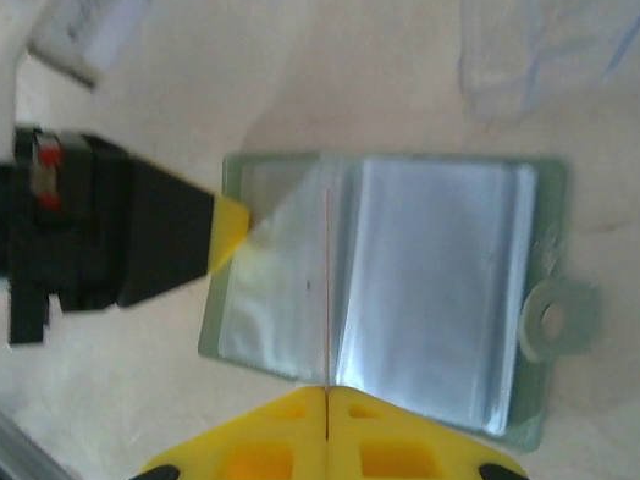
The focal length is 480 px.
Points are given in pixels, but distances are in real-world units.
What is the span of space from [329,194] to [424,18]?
0.083m

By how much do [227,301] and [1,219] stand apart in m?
0.113

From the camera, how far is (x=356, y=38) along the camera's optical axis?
0.688 feet

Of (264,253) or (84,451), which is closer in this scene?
(264,253)

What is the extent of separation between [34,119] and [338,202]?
0.265 m

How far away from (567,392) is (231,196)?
0.564 feet

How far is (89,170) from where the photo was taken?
0.159 m

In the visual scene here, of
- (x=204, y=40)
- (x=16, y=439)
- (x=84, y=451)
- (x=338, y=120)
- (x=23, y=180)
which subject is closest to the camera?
(x=23, y=180)

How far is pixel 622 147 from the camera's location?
158 mm

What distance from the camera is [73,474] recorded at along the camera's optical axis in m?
0.320

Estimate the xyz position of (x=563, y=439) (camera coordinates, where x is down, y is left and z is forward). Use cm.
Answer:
(7.0, -8.5, 16.8)

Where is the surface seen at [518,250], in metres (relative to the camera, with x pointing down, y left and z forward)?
(0.004, -0.072, 0.175)

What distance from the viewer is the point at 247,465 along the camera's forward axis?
0.073 metres

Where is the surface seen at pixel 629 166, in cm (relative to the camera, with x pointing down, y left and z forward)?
(-2.4, -10.2, 15.7)

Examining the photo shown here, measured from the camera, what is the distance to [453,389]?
18.0 centimetres

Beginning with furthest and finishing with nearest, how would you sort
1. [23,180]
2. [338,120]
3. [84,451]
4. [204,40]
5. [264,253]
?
1. [84,451]
2. [204,40]
3. [264,253]
4. [338,120]
5. [23,180]

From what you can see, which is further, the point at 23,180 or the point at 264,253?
the point at 264,253

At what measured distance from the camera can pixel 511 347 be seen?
6.93 inches

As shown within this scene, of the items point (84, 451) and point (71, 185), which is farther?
point (84, 451)

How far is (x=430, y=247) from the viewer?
0.187 meters

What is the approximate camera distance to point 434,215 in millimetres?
189

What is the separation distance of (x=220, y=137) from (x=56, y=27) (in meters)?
0.102

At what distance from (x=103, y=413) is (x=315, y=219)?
199mm
